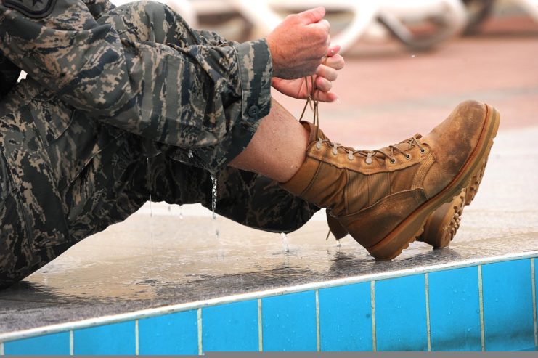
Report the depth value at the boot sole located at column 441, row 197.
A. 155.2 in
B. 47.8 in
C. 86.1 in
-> C. 86.1 in
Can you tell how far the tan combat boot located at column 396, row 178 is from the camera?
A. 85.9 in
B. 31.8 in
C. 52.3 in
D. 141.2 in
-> A. 85.9 in
